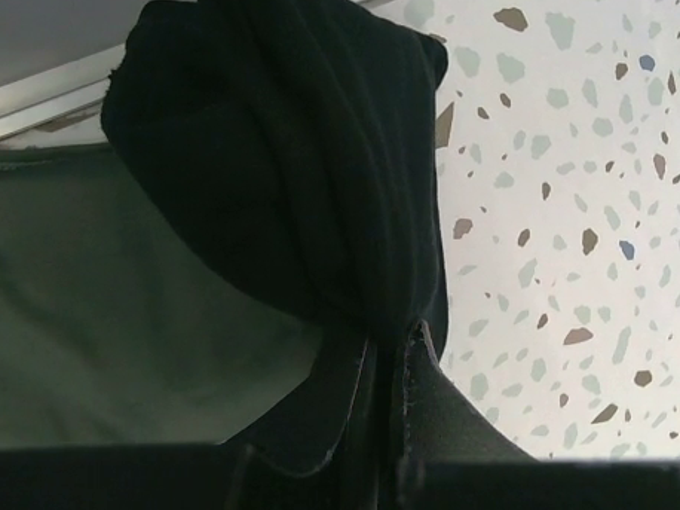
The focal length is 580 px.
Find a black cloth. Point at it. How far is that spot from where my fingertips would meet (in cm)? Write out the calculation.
Where the fingertips would meet: at (390, 328), depth ≈ 14.8 cm
Black cloth: at (269, 109), depth ≈ 14.5 cm
Forward = object depth - fingertip depth = 14.5 - 14.8 = -0.3 cm
Right of the fingertips ≈ -3.0 cm
Down from the fingertips ≈ -5.5 cm
Distance = √(forward² + right² + down²) = √((-0.3)² + (-3.0)² + (-5.5)²) = 6.3 cm
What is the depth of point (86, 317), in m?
0.295
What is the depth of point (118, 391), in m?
0.300
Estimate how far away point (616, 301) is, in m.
0.457
